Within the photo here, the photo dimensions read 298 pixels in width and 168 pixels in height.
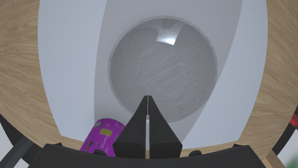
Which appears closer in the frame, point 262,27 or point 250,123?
point 262,27

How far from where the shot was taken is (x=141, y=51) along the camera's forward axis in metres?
0.156

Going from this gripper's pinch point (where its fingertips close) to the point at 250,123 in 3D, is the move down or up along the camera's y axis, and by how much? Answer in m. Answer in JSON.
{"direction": "down", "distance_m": 0.086}

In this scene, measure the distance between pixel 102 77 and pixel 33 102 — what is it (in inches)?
9.41

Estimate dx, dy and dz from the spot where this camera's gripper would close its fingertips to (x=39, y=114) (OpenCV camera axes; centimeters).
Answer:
(-29.3, 6.5, 9.3)

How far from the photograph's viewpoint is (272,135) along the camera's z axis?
24.1 cm

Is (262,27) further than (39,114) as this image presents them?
No

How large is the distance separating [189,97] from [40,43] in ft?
0.939

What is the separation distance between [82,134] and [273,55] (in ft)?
1.542

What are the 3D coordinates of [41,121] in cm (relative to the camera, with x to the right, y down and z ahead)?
(-29.5, 10.2, 22.1)

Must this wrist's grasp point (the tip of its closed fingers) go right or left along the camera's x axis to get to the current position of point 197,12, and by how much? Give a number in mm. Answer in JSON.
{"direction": "right", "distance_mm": 71}

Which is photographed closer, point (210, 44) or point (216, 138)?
point (210, 44)

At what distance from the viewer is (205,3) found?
135 mm

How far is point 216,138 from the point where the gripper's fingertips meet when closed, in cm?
21.4

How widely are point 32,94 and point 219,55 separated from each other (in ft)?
1.341

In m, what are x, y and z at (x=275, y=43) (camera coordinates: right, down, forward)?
(0.282, -0.091, 0.143)

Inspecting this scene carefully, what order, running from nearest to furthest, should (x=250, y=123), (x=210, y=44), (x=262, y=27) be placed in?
(x=210, y=44) < (x=262, y=27) < (x=250, y=123)

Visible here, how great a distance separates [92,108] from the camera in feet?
0.644

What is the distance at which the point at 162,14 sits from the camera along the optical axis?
0.474 feet

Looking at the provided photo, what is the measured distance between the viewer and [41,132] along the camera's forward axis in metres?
0.239

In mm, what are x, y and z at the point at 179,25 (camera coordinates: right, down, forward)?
(33, -64, 117)

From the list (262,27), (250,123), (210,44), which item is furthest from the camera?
(250,123)

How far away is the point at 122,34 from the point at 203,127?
21.5cm

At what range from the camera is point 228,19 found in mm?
140

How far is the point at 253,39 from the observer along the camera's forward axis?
147 mm

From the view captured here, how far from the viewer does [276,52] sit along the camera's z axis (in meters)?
0.149

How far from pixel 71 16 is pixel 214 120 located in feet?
1.044
